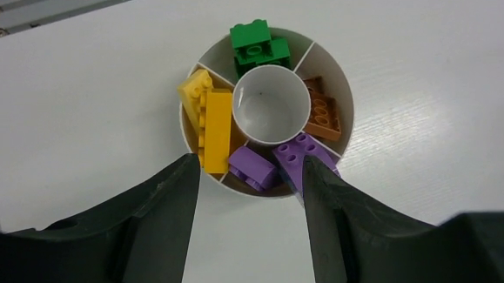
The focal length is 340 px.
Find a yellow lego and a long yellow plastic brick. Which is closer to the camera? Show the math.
Yellow lego: pixel (199, 82), depth ≈ 28.2 cm
Long yellow plastic brick: pixel (218, 97), depth ≈ 25.6 cm
Depths: 25.6 < 28.2
Closer to the camera: long yellow plastic brick
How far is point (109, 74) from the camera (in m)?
0.37
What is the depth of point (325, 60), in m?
0.30
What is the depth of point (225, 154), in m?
0.26
